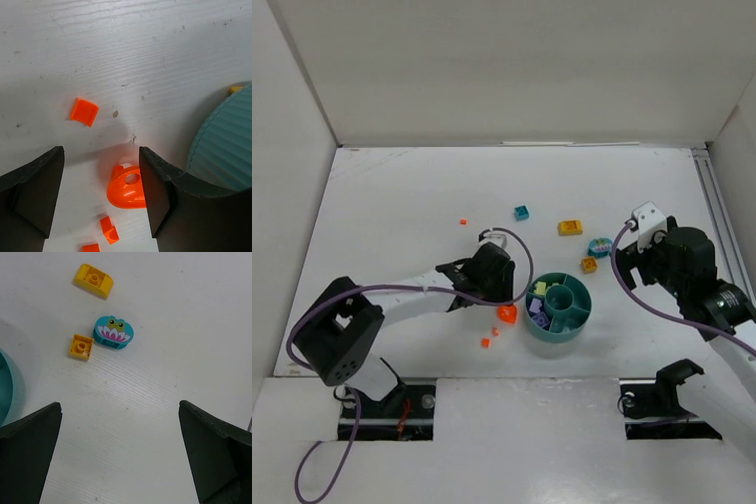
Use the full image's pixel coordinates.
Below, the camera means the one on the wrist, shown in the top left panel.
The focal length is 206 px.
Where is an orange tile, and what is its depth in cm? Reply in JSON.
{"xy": [84, 112], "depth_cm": 14.6}
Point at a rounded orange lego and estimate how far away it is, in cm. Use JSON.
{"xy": [126, 188], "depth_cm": 16.9}
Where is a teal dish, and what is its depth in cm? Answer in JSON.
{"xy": [238, 141], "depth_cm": 12.2}
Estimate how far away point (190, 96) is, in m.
0.166
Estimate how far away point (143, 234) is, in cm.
20.5
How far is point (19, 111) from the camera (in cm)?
14.1
